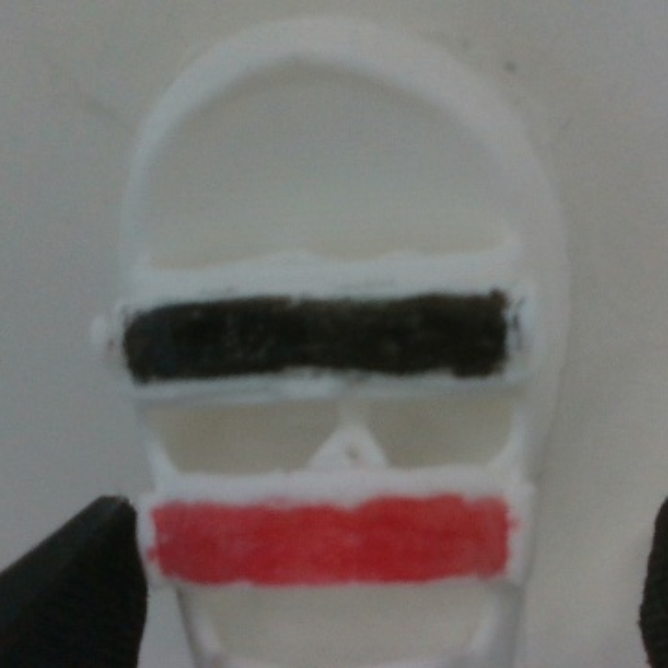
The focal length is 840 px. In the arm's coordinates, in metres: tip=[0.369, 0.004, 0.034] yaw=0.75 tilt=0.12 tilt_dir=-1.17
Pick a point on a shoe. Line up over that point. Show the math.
Shoe: pixel (327, 373)
Where the gripper would land: (401, 503)
Error right in the image ≈ -0.009 m
Error up in the image ≈ 0.041 m
Image right, in the arm's axes = (cos(yaw), sin(yaw)) = (cos(0.75), sin(0.75)) = (0.732, 0.682)
Image up, in the arm's axes = (-sin(yaw), cos(yaw)) = (-0.682, 0.732)
Move = error right × image right + error up × image up = -0.009 × (0.732, 0.682) + 0.041 × (-0.682, 0.732) = (-0.035, 0.024) m
Target = tip + move = (0.369, 0.004) + (-0.035, 0.024) = (0.334, 0.028) m
Length of the move = √((-0.035)² + 0.024²) = 0.042 m
Lined up before moving (within 0.02 m)? 0.042 ≥ 0.02, so no
